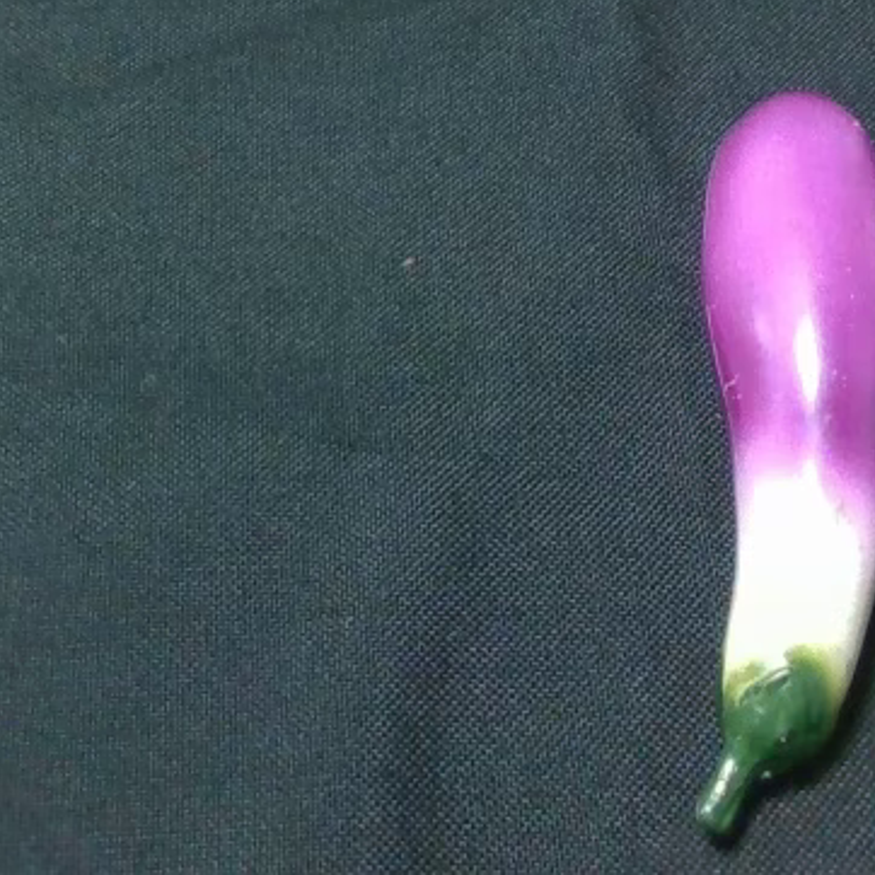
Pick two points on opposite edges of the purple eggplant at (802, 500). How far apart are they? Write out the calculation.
Physical span ≈ 17.8 cm
Edges: (801, 763), (806, 96)
Span in the image = √((806 − 801)² + (763 − 96)²) = 667 px
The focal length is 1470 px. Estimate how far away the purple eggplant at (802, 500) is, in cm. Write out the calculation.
Distance = focal length × physical span / span in the image = 1470 × 17.8 / 667 = 39.2 cm
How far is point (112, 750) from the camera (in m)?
0.352
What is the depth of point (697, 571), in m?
0.371
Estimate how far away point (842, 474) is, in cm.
34.9
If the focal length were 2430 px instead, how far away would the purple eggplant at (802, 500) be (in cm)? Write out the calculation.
Distance = focal length × physical span / span in the image = 2430 × 17.8 / 667 = 64.8 cm
